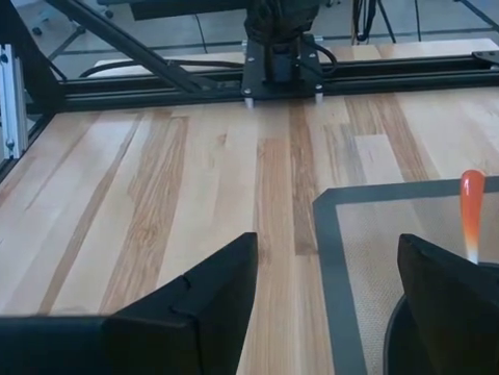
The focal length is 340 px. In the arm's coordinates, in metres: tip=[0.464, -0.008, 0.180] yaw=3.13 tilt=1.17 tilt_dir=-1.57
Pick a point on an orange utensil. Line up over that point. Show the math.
Orange utensil: pixel (471, 213)
Going straight down, the gripper lands: below the image
Offset right in the image ≈ 0.105 m
Offset up in the image ≈ 0.090 m
Image right, in the arm's axes = (cos(yaw), sin(yaw)) = (cos(3.13), sin(3.13)) = (-1.000, 0.012)
Image up, in the arm's axes = (-sin(yaw), cos(yaw)) = (-0.012, -1.000)
Move = offset right * image right + offset up * image up = 0.105 * (-1.000, 0.012) + 0.090 * (-0.012, -1.000) = (-0.106, -0.089) m
Target = tip + move = (0.464, -0.008) + (-0.106, -0.089) = (0.358, -0.097) m
Distance to move = sqrt((-0.106)^2 + (-0.089)^2) = 0.138 m
Lined up before moving (within 0.02 m)? 0.138 >= 0.02, so no
